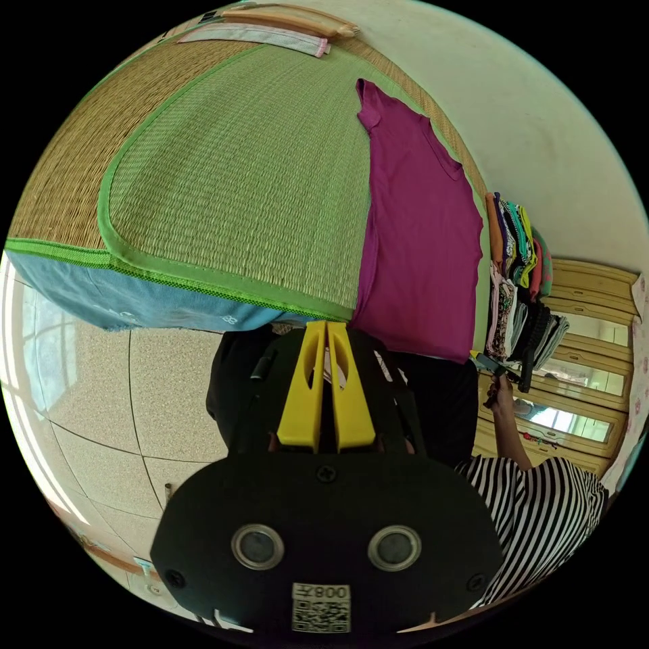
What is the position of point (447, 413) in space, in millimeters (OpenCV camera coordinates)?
(372, 259, 490)

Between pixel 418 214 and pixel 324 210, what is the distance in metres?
0.251

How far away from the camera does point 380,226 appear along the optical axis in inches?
11.06

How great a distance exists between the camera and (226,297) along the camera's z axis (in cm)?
17.8

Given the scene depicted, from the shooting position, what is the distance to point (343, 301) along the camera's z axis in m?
0.249

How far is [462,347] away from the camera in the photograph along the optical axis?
56.2cm

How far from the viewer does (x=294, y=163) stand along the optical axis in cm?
18.9

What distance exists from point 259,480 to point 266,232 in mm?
213

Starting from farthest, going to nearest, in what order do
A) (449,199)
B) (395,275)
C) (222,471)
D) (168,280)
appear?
(449,199), (395,275), (168,280), (222,471)

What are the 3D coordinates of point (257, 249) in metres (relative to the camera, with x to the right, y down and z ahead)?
(-0.074, -0.085, 0.185)

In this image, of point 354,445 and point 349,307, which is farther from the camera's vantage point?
point 349,307

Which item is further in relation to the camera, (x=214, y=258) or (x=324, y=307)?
(x=324, y=307)

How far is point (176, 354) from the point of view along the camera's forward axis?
0.619 meters

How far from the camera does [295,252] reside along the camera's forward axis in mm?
208

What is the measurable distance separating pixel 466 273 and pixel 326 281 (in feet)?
1.863

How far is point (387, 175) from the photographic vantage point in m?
0.270

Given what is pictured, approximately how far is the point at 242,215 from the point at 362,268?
176mm

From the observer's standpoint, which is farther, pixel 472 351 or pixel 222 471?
pixel 472 351

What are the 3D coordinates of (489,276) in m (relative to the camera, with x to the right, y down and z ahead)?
(0.867, -0.287, 0.772)

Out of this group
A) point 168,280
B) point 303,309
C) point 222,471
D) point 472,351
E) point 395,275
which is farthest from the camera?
point 472,351

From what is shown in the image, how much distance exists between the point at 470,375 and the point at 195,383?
1.110m

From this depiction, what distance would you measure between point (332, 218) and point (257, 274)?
127 mm

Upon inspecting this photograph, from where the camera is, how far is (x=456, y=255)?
0.470 meters
